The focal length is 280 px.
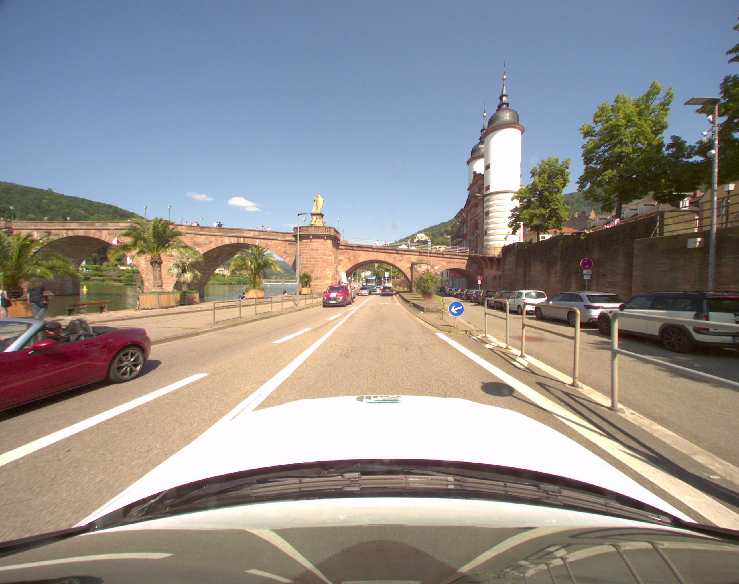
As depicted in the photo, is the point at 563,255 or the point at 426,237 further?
the point at 426,237

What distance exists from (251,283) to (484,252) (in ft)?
104

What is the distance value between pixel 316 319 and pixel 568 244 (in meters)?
16.0

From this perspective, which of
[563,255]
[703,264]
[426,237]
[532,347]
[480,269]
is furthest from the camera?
[480,269]

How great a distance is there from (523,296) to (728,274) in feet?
27.1

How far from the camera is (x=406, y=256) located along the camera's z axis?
1685 inches

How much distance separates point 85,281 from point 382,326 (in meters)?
15.9

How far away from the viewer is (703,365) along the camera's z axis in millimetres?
5376

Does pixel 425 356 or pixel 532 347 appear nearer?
pixel 425 356

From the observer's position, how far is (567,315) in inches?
460

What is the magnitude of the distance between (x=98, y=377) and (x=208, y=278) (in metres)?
55.8

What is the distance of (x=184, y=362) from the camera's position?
6.10 m

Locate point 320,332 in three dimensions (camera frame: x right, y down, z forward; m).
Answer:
(-1.96, 1.51, 10.02)

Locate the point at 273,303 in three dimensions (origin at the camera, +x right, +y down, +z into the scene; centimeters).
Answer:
(-891, 111, 2428)

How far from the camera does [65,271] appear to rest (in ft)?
46.0

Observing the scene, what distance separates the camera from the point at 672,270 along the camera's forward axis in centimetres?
1004

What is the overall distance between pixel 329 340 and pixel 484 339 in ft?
15.5

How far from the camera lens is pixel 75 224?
45.9 m

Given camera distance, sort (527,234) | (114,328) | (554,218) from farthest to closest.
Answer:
(527,234)
(554,218)
(114,328)

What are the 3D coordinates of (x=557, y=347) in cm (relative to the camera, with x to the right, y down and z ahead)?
(476, 146, 722)

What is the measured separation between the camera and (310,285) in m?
38.7

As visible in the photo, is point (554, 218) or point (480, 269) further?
point (480, 269)

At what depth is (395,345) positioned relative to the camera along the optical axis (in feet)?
24.6
